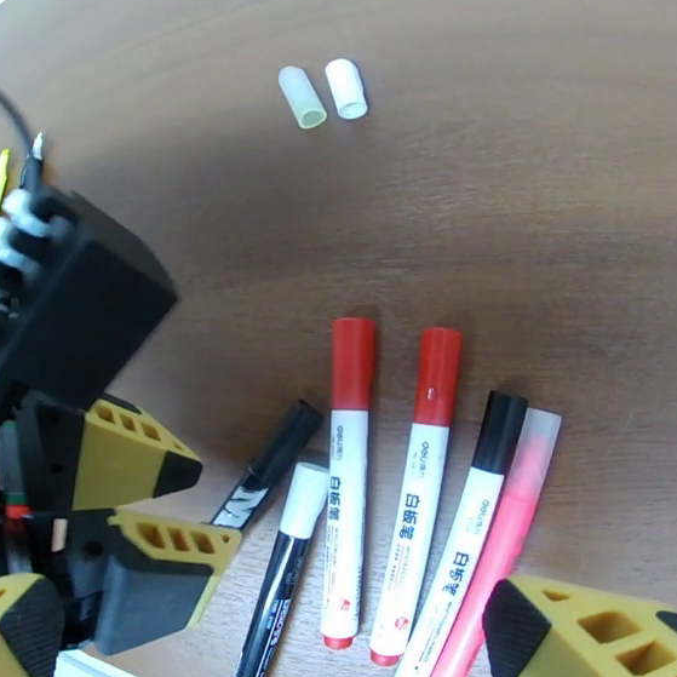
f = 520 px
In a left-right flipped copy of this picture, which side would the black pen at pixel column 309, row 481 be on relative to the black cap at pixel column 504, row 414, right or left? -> right
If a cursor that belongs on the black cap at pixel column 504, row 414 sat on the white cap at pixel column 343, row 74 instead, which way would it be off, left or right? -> left
